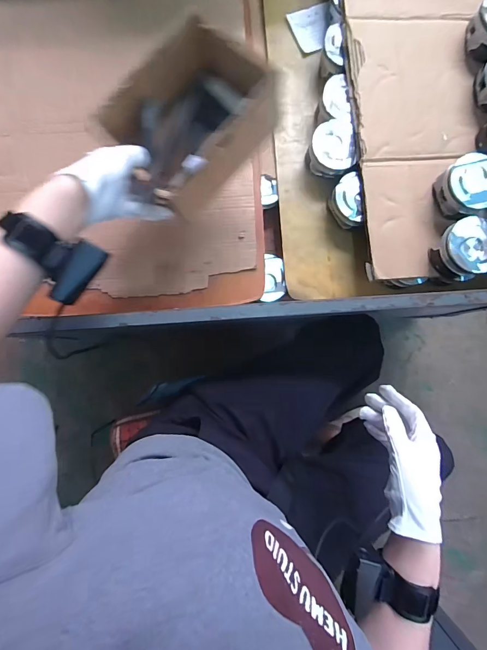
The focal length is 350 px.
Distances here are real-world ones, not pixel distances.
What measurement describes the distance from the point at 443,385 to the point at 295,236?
83.3 cm

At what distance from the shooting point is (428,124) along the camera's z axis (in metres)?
0.581

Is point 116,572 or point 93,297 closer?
point 116,572

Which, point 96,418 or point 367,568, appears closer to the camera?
point 367,568

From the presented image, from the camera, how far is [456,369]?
1.132 meters

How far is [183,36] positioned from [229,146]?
14.6 cm

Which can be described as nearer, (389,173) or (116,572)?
(116,572)

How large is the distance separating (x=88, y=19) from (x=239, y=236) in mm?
507

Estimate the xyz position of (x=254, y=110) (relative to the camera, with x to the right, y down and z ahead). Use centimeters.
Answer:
(1.2, -24.9, 40.0)

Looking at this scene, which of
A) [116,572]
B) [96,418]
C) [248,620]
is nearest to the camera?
[116,572]

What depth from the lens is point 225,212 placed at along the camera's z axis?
627 millimetres

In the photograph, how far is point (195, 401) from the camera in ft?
1.838

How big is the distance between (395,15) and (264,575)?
80.3 cm

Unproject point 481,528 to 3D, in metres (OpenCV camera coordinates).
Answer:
(0.701, 0.600, 1.018)

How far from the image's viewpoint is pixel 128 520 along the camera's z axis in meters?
0.229

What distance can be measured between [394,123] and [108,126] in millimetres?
451

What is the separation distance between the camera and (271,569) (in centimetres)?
25.1

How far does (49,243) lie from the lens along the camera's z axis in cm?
33.9

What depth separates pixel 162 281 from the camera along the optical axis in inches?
23.66

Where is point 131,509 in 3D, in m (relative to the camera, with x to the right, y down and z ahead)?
(-0.079, 0.130, 0.243)

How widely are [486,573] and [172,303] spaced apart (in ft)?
3.970

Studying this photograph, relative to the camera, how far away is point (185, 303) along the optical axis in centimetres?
59.4

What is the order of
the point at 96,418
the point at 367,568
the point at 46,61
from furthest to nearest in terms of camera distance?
the point at 96,418, the point at 46,61, the point at 367,568
